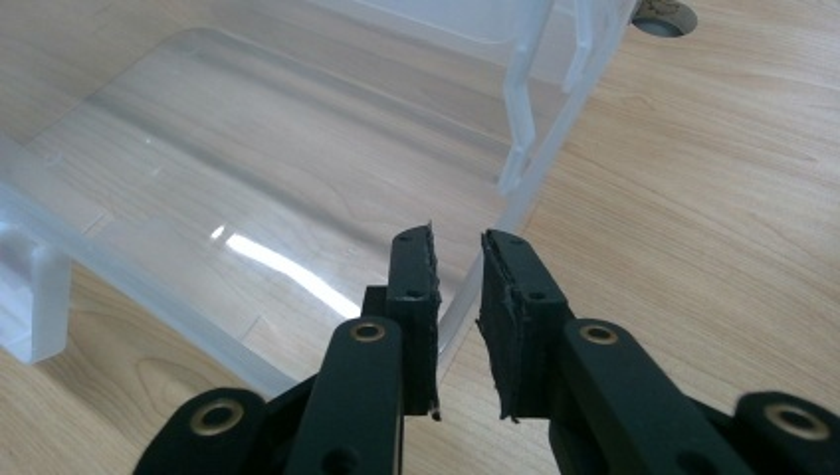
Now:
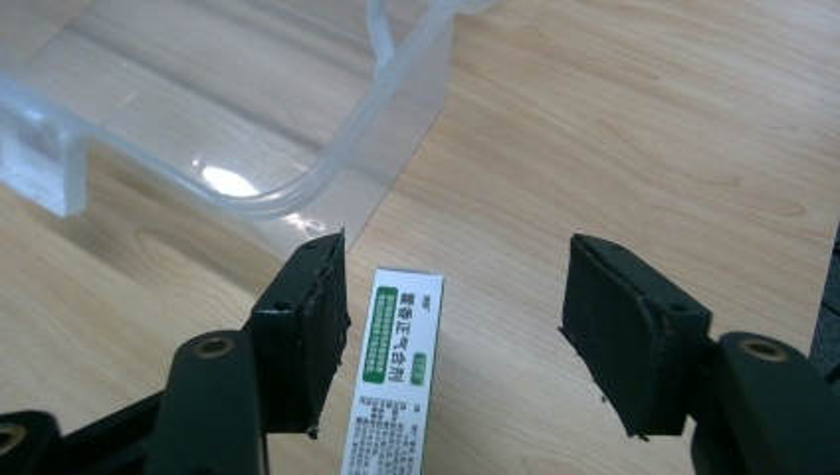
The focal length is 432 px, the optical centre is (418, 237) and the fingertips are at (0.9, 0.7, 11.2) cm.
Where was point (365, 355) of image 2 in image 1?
out of view
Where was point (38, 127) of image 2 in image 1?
[5, 241]
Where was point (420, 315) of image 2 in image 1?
out of view
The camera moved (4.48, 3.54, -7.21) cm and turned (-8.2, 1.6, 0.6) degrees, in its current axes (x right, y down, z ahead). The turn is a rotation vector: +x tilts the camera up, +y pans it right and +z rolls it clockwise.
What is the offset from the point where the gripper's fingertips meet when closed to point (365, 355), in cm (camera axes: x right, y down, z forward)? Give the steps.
Same point in image 1: out of view, so can't triangulate
Depth by eye ~ 16.0 cm
Right of the camera = (x - centre x) * depth / focal length = (365 - 418) * 16.0 / 432 = -2.0 cm
Down from the camera = (y - centre y) * depth / focal length = (355 - 237) * 16.0 / 432 = 4.4 cm
From the fingertips = (right, down, depth) - fingertips = (-2.0, 4.4, 16.0) - (0.9, 0.7, 11.2) = (-2.9, 3.7, 4.8) cm
Between the fingers? no
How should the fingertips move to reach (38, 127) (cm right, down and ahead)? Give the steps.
Same point in image 1: (5, 241)
Lens distortion: small
With the camera's turn undone = (5, 241) rotated by (8.2, -1.6, -0.6) degrees = (-23, 183)
Parallax in x = -23 - 38 = -61 px
Pixels from centre = -23 - 418 = -441 px
Depth = (focal length * move right - pixels from centre * move ahead) / parallax = (432 * 4.48 - (-441) * (-7.21)) / (-61) = (1935.36 - 3179.61) / (-61) = -1244.25 / (-61) = 20.4 cm
Right of the camera = (x - centre x) * depth / focal length = (38 - 418) * 20.4 / 432 = -17.9 cm
Down from the camera = (y - centre y) * depth / focal length = (127 - 237) * 20.4 / 432 = -5.2 cm
From the fingertips = (right, down, depth) - fingertips = (-17.9, -5.2, 20.4) - (0.9, 0.7, 11.2) = (-18.8, -5.9, 9.2) cm
Between the fingers? no
